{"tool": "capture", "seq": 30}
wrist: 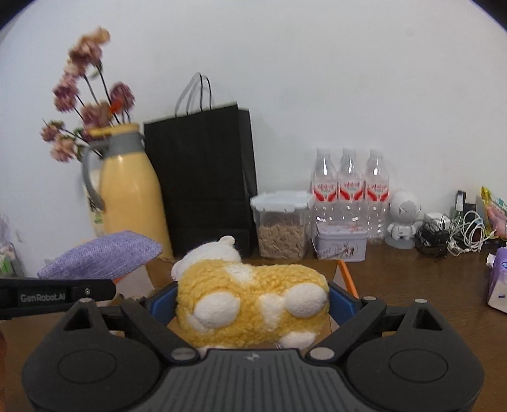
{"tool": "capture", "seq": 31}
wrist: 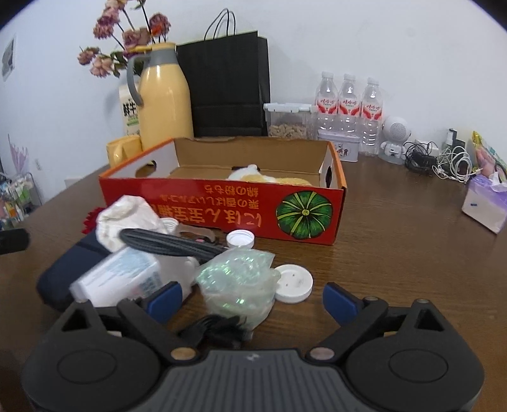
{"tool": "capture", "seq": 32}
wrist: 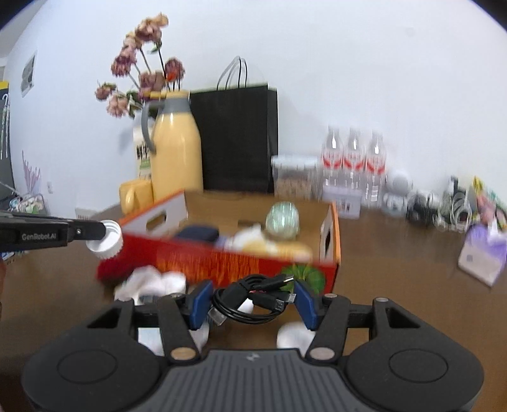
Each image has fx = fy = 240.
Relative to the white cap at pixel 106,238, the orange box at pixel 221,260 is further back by 7.0cm.
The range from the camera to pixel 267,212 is 48.7cm.
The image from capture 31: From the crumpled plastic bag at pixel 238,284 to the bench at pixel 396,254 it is 20.0cm.
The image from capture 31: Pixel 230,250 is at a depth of 17.0cm.
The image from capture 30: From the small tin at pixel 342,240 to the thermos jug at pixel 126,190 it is 43.2cm.
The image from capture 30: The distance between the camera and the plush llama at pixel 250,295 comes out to 11.0cm.
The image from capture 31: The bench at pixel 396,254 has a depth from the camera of 23.9cm.
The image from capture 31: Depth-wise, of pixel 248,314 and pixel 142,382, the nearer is pixel 142,382.
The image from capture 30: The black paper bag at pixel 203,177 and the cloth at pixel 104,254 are 33.6cm apart.
